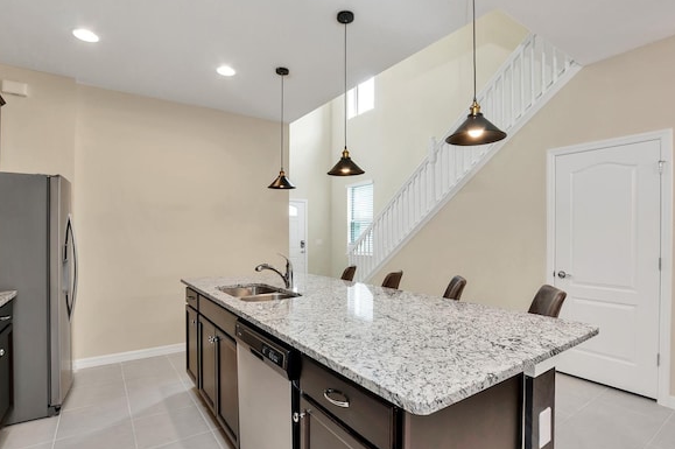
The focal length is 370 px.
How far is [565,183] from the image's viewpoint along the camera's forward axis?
3.35 m

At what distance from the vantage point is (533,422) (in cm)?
127

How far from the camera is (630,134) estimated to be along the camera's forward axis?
297 centimetres

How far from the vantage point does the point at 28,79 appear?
3.48 m

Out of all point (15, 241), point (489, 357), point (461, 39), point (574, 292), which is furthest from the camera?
point (461, 39)

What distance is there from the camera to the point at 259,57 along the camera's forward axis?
10.7 feet

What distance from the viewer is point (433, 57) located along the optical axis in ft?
20.0

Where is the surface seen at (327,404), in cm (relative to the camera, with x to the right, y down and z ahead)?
(-4, 62, 126)

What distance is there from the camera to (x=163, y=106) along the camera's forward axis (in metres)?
4.27

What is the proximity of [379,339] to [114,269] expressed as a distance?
142 inches

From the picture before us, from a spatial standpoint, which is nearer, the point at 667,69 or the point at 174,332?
the point at 667,69

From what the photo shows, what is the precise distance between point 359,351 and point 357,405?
180 millimetres

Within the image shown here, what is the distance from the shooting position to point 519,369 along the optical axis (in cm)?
112

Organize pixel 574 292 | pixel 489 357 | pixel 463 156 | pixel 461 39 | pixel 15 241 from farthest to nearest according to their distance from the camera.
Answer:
pixel 461 39 → pixel 463 156 → pixel 574 292 → pixel 15 241 → pixel 489 357

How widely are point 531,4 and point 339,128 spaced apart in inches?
237

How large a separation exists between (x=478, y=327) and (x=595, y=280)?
7.61 ft

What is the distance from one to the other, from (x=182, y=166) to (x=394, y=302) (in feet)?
10.8

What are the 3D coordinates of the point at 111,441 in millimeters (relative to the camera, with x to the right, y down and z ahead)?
(-1461, 1402, 2409)

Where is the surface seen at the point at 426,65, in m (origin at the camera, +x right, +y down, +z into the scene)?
(1.50, -2.68, 6.23)

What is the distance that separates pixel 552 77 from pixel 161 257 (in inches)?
176

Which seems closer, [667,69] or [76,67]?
[667,69]

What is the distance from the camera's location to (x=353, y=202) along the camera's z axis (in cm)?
792

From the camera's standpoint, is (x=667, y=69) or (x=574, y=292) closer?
(x=667, y=69)
